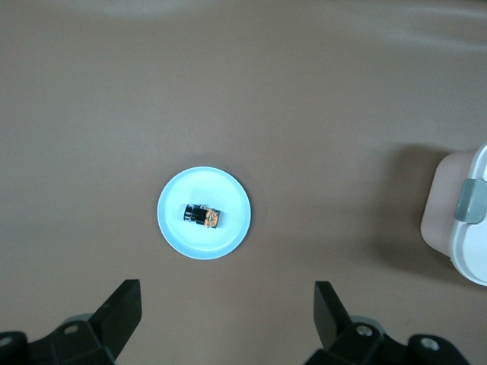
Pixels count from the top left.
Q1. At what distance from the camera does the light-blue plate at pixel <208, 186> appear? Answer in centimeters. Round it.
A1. 60

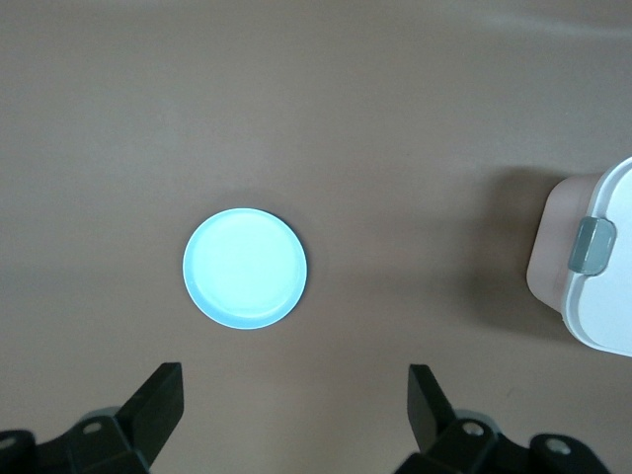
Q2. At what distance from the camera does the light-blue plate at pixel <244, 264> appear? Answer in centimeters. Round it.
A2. 59

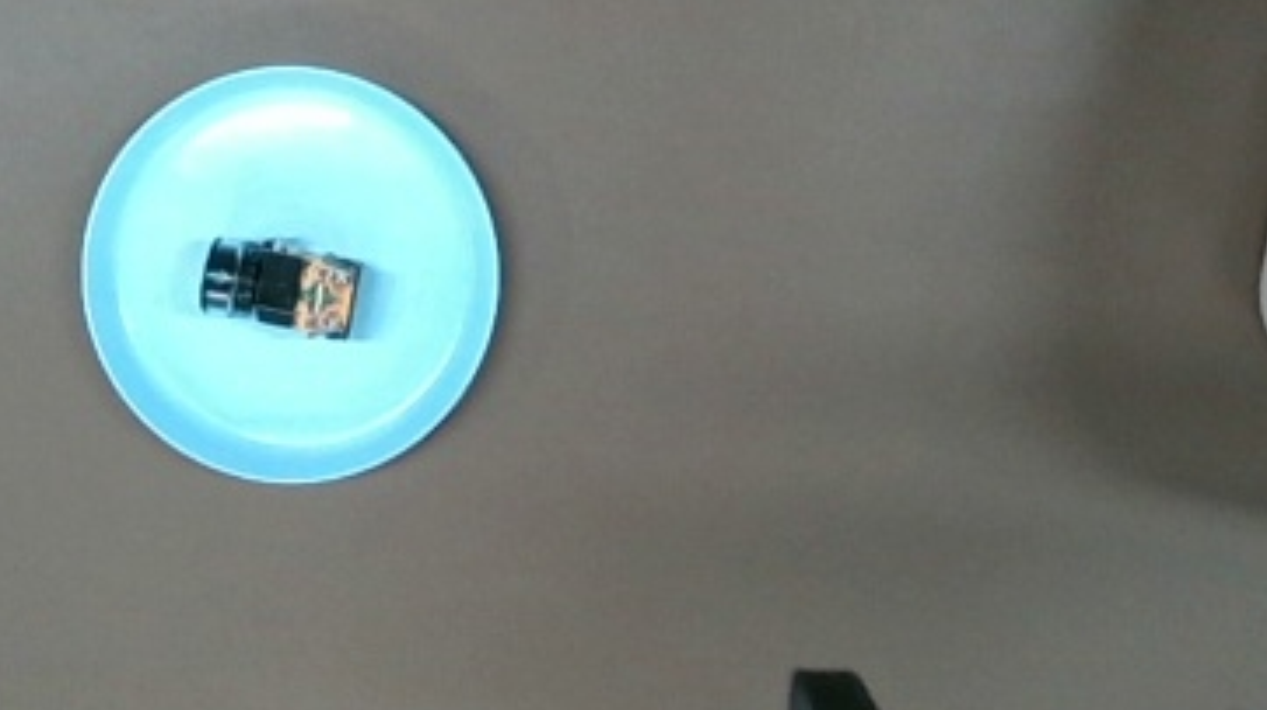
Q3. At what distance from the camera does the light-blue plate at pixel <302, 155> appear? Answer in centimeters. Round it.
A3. 61

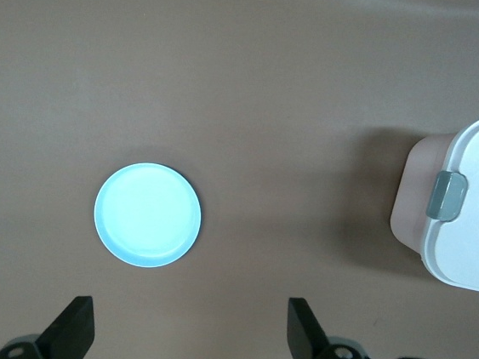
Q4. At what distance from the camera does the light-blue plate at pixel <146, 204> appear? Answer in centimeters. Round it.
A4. 59

